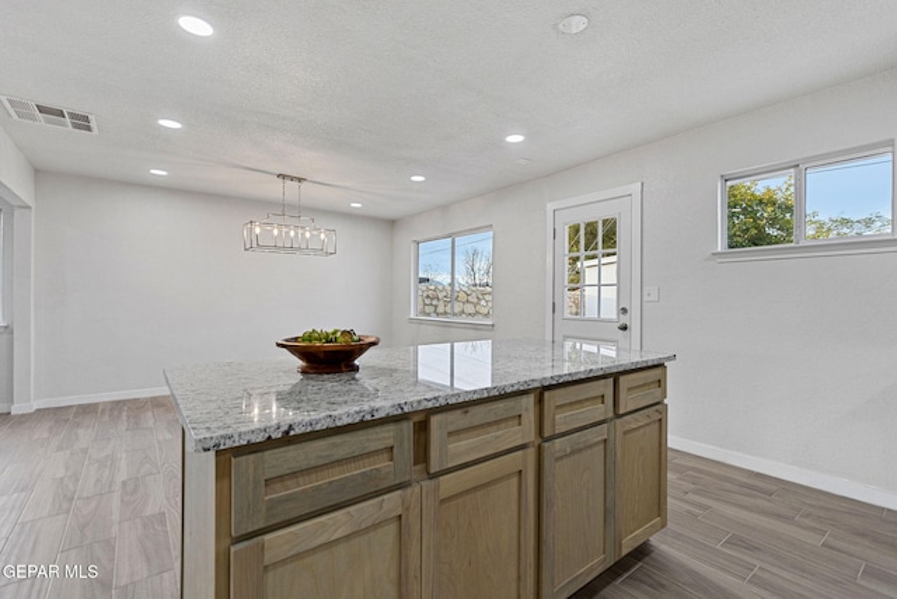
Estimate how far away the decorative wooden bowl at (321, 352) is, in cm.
148.0
